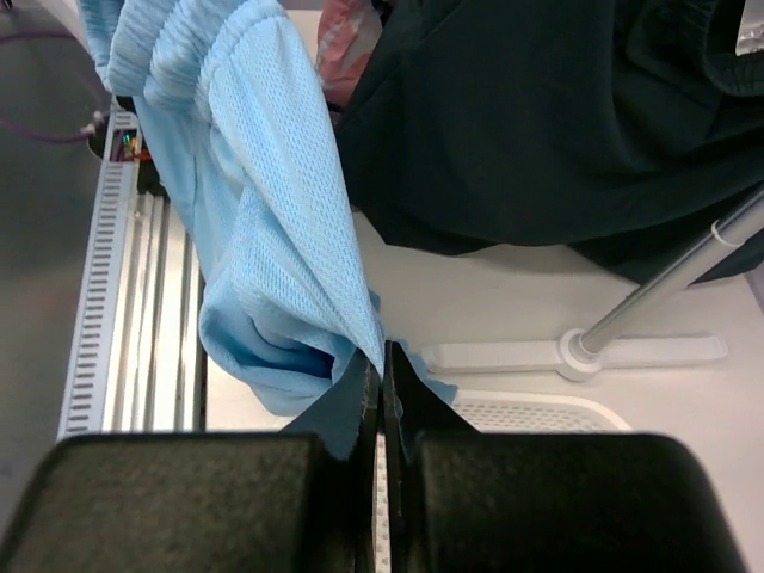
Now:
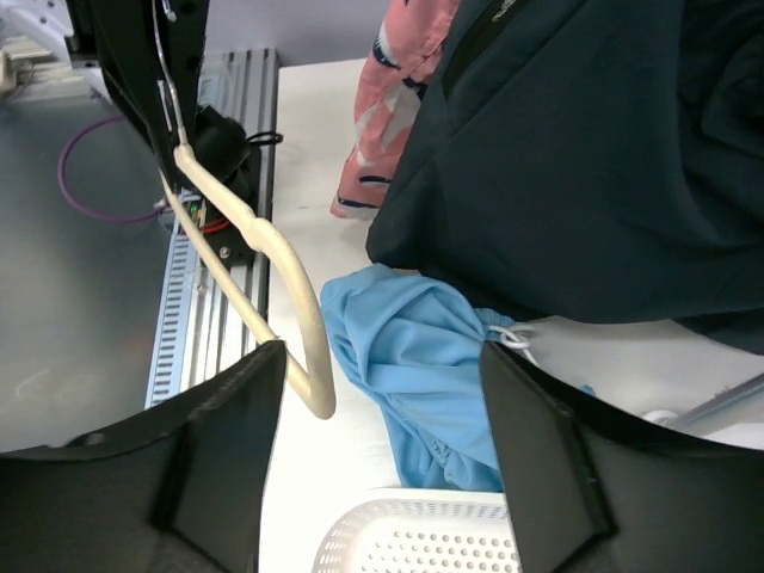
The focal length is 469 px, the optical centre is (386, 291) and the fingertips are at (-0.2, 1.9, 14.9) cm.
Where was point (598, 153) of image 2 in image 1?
[546, 68]
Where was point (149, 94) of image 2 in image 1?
out of view
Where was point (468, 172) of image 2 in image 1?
[432, 80]
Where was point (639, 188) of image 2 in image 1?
[575, 106]
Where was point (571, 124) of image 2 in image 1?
[526, 35]
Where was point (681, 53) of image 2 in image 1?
out of view
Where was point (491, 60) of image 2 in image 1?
out of view
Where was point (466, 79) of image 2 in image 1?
out of view
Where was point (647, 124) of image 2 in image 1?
[589, 38]
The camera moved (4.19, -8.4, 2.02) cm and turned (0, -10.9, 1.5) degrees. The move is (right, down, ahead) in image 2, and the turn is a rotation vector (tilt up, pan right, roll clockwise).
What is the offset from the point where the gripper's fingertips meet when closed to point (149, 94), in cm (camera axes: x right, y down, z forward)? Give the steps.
Same point in image 1: out of view, so can't triangulate
Estimated depth ≈ 26.5 cm
Right of the camera ≈ -13.6 cm
Down from the camera ≈ -11.3 cm
From the fingertips = (right, down, depth) − fingertips = (-13.6, -11.3, 26.5) − (-0.2, 1.9, 14.9) = (-13.4, -13.2, 11.6) cm
Would the fingertips close on that exact spot? no
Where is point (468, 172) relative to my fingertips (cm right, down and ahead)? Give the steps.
Same point in image 1: (432, 80)
Lens distortion: small
With the camera's turn undone = (432, 80) rotated by (0, 10.9, -1.5) degrees = (519, 70)
Shift in y = 70 − 172 = -102 px
Pixels from centre = 70 − 291 = -221 px
Depth = (focal length × move down − pixels from centre × move ahead) / shift = (469 × (-8.4) − (-221) × 2.02) / (-102) = (-3939.6 − (-446.42)) / (-102) = -3493.18 / (-102) = 34.2 cm
Right of the camera = (x − centre x) × depth / focal length = (468 − 386) × 34.2 / 469 = 6.0 cm
Down from the camera = (y − centre y) × depth / focal length = (172 − 291) × 34.2 / 469 = -8.7 cm
From the fingertips = (right, down, depth) − fingertips = (6.0, -8.7, 34.2) − (-0.2, 1.9, 14.9) = (6.2, -10.6, 19.3) cm
Would the fingertips close on that exact spot? no
